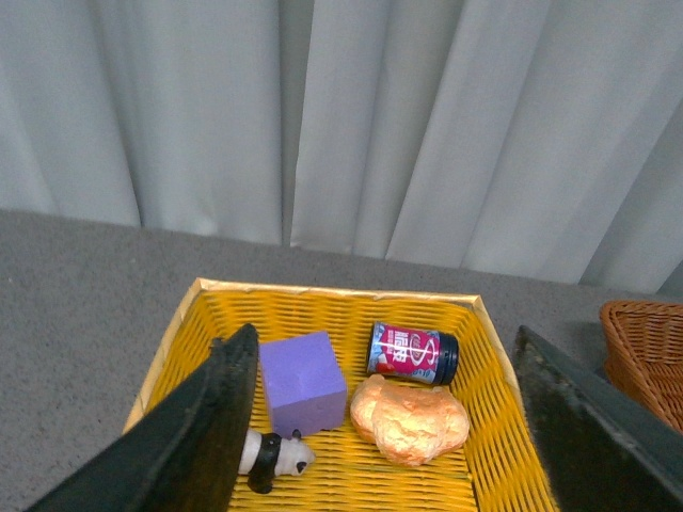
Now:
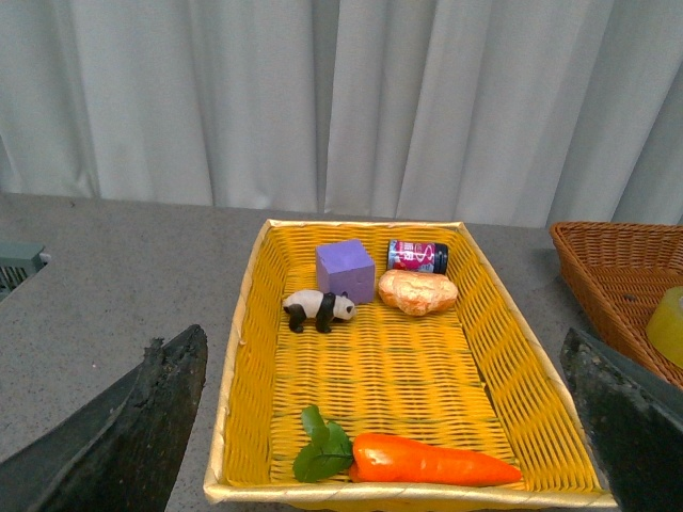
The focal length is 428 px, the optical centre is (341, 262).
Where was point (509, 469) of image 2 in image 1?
out of view
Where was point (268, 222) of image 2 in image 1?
[198, 283]
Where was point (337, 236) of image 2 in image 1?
[299, 308]
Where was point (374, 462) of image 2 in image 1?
out of view
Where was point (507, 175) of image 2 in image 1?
[541, 217]
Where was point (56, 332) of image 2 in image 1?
out of view
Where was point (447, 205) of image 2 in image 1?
[457, 248]
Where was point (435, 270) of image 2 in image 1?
[438, 379]
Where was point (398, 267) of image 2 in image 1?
[383, 370]
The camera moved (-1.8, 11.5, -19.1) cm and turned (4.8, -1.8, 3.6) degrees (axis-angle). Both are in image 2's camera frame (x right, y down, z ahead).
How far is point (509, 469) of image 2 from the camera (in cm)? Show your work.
In image 1: out of view, so can't triangulate
Estimated depth: about 34.0 cm
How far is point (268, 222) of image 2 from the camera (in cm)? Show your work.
In image 1: (198, 283)
Lens distortion: small
With the camera's turn undone = (198, 283) rotated by (-4.8, 1.8, -3.6) degrees = (214, 327)
Parallax in y = 327 - 222 = 105 px
Pixels from centre = 327 - 262 = 65 px
Depth = (focal length * move down - pixels from centre * move ahead) / parallax = (428 * 11.5 - 65 * (-19.1)) / 105 = (4922 - (-1241.5)) / 105 = 6163.5 / 105 = 58.7 cm
